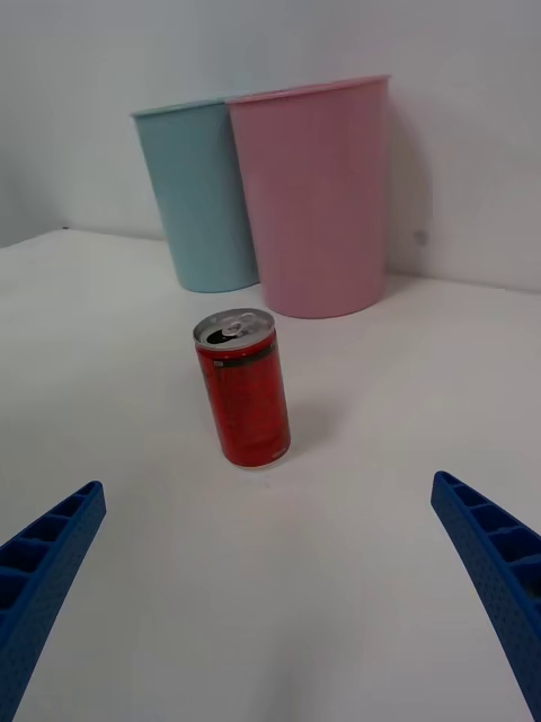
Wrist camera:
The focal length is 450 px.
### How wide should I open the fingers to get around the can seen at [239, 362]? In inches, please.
1.9 in

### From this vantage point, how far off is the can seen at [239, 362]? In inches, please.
10.5 in

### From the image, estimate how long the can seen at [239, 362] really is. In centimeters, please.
10.9 cm

